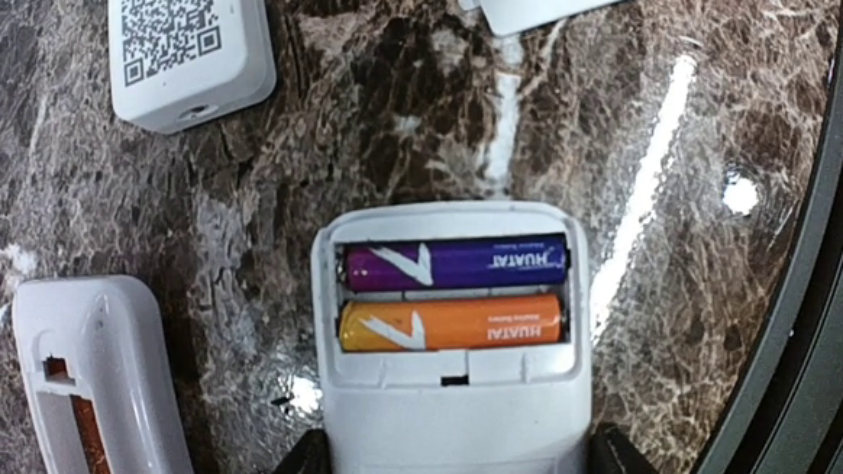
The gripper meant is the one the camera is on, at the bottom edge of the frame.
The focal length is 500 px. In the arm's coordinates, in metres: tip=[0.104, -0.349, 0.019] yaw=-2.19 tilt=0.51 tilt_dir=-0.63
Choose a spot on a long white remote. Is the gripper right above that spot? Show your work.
Long white remote: at (191, 57)
Going straight down, the gripper lands at: (462, 452)
Gap right in the image ≈ -0.054 m
Gap up in the image ≈ 0.081 m
Image right, in the arm's axes = (cos(yaw), sin(yaw)) = (cos(-2.19), sin(-2.19)) = (-0.580, -0.814)
Image up, in the arm's axes = (-sin(yaw), cos(yaw)) = (0.814, -0.580)
Move = gap right × image right + gap up × image up = -0.054 × (-0.580, -0.814) + 0.081 × (0.814, -0.580) = (0.097, -0.003) m
New position = tip + move = (0.104, -0.349) + (0.097, -0.003) = (0.201, -0.352) m
Distance to move = √(0.097² + (-0.003)²) = 0.097 m
Lined up (within 0.02 m)? 0.097 ≥ 0.02, so no
